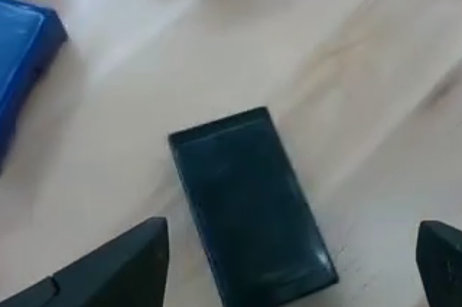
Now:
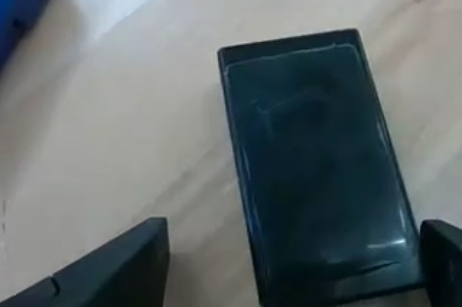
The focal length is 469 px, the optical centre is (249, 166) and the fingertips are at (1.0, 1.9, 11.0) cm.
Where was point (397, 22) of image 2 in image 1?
[318, 70]
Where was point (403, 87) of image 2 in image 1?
[322, 117]
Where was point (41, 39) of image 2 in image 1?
[52, 81]
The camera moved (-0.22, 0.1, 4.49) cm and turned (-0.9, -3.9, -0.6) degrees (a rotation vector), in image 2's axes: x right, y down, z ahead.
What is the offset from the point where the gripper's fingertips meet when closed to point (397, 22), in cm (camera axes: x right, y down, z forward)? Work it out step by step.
Same point in image 1: (318, 70)
Lens distortion: small
With the camera's turn undone = (318, 70) rotated by (0.9, 3.9, 0.6) degrees = (352, 62)
Disparity in x = 352 - 397 = -45 px
Pixels from centre = 352 - 249 = 103 px
Depth = (focal length * move right - pixels from centre * move ahead) / disparity = (469 * (-0.22) - 103 * 4.49) / (-45) = (-103.18 - 462.47) / (-45) = -565.65 / (-45) = 12.6 cm
Right of the camera = (x - centre x) * depth / focal length = (397 - 249) * 12.6 / 469 = 4.0 cm
Down from the camera = (y - centre y) * depth / focal length = (22 - 166) * 12.6 / 469 = -3.9 cm
From the fingertips = (right, down, depth) - fingertips = (4.0, -3.9, 12.6) - (1.0, 1.9, 11.0) = (3.0, -5.8, 1.6) cm
If I closed now, would that point be between the fingertips? no
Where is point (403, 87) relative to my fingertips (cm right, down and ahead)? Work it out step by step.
Same point in image 1: (322, 117)
Lens distortion: small
With the camera's turn undone = (322, 117) rotated by (0.9, 3.9, 0.6) degrees = (356, 110)
Disparity in x = 356 - 403 = -47 px
Pixels from centre = 356 - 249 = 107 px
Depth = (focal length * move right - pixels from centre * move ahead) / disparity = (469 * (-0.22) - 107 * 4.49) / (-47) = (-103.18 - 480.43) / (-47) = -583.61 / (-47) = 12.4 cm
Right of the camera = (x - centre x) * depth / focal length = (403 - 249) * 12.4 / 469 = 4.1 cm
Down from the camera = (y - centre y) * depth / focal length = (87 - 166) * 12.4 / 469 = -2.1 cm
From the fingertips = (right, down, depth) - fingertips = (4.1, -2.1, 12.4) - (1.0, 1.9, 11.0) = (3.1, -4.0, 1.4) cm
If I closed now, would that point be between the fingertips? no
